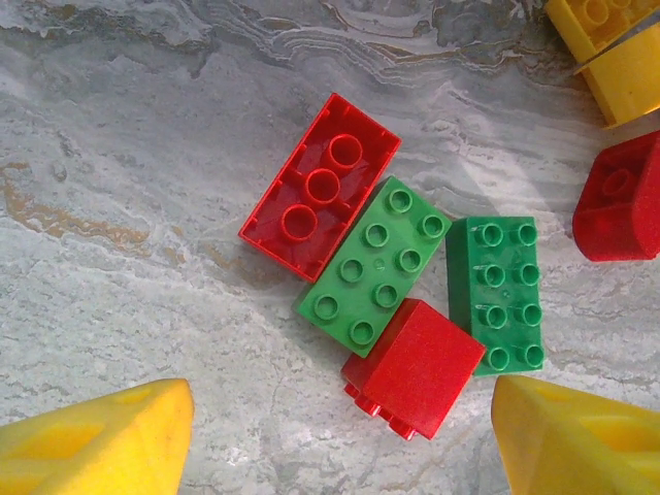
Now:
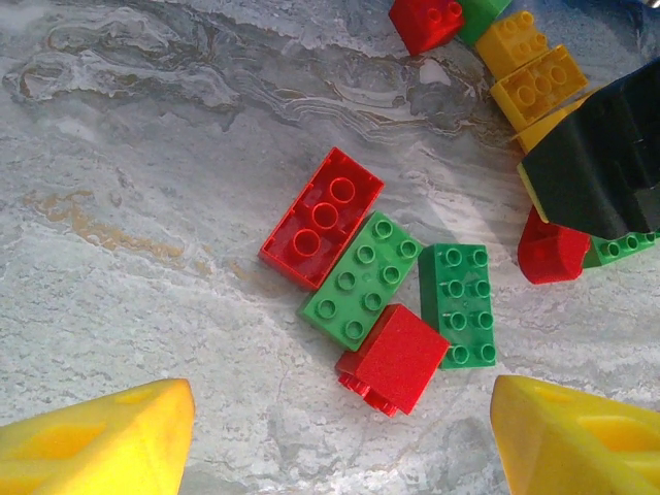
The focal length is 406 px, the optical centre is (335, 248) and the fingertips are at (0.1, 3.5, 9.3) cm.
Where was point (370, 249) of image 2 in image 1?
[383, 227]
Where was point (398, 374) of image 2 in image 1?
[418, 390]
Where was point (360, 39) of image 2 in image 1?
out of view
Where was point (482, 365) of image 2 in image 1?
[525, 370]
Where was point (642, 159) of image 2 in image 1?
out of view
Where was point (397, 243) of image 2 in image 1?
[418, 219]
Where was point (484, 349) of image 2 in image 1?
[529, 350]
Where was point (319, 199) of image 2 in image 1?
[317, 164]
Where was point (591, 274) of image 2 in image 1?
out of view
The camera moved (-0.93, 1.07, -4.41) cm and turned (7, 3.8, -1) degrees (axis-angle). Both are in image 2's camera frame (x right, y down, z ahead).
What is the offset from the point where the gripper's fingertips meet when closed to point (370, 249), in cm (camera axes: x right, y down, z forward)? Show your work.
Match in image 1: (383, 227)
Lens distortion: small
With the camera's turn undone = (383, 227) rotated by (-7, -3.8, 1) degrees = (356, 277)
Disparity in y = 277 - 249 = 28 px
Pixels from centre = 277 - 248 = 29 px
Depth = (focal length * move down - pixels from centre * move ahead) / disparity = (406 * 1.07 - 29 * (-4.41)) / 28 = (434.42 - (-127.89)) / 28 = 562.31 / 28 = 20.1 cm
Right of the camera = (x - centre x) * depth / focal length = (370 - 335) * 20.1 / 406 = 1.7 cm
Down from the camera = (y - centre y) * depth / focal length = (249 - 248) * 20.1 / 406 = 0.0 cm
From the fingertips = (right, down, depth) - fingertips = (1.7, 0.0, 20.1) - (0.1, 3.5, 9.3) = (1.6, -3.5, 10.8) cm
Between the fingers? no
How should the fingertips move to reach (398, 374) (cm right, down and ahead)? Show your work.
Match in image 1: (418, 390)
Lens distortion: small
With the camera's turn undone = (418, 390) rotated by (-7, -3.8, 1) degrees = (391, 448)
Disparity in y = 448 - 374 = 74 px
Pixels from centre = 448 - 248 = 200 px
Depth = (focal length * move down - pixels from centre * move ahead) / disparity = (406 * 1.07 - 200 * (-4.41)) / 74 = (434.42 - (-882)) / 74 = 1316.42 / 74 = 17.8 cm
Right of the camera = (x - centre x) * depth / focal length = (398 - 335) * 17.8 / 406 = 2.8 cm
Down from the camera = (y - centre y) * depth / focal length = (374 - 248) * 17.8 / 406 = 5.5 cm
From the fingertips = (right, down, depth) - fingertips = (2.8, 5.5, 17.8) - (0.1, 3.5, 9.3) = (2.7, 2.0, 8.5) cm
Between the fingers? no
